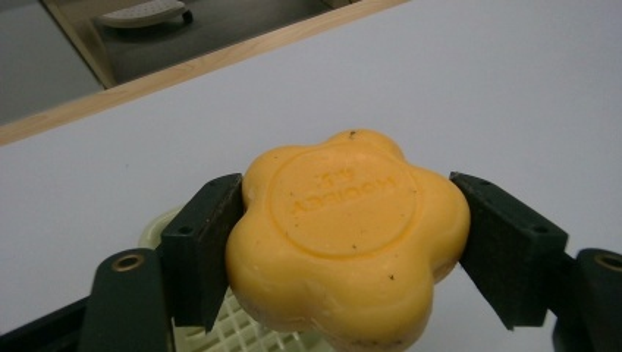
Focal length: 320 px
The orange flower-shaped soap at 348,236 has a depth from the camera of 7.0 cm.
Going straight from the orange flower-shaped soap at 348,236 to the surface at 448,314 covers 15.4 cm.
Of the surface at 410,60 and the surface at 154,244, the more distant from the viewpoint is the surface at 410,60.
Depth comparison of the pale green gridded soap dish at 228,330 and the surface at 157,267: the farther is the pale green gridded soap dish at 228,330.
